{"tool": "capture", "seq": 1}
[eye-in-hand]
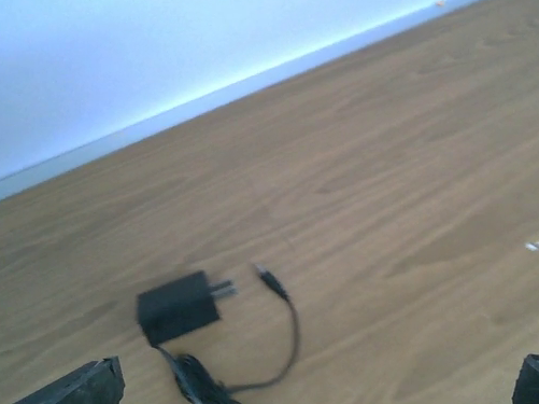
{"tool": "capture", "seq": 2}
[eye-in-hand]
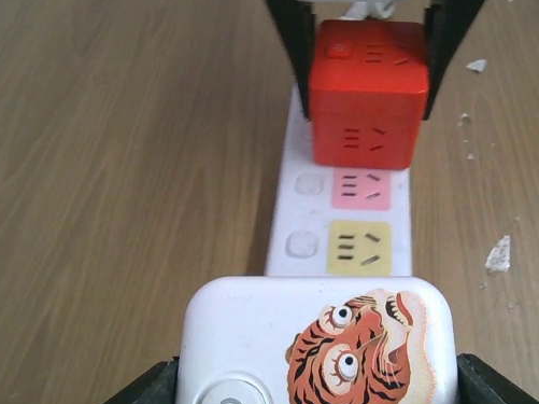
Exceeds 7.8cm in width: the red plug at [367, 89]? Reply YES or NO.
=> NO
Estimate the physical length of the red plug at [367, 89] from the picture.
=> Along its longest axis, the red plug at [367, 89] measures 8.2cm.
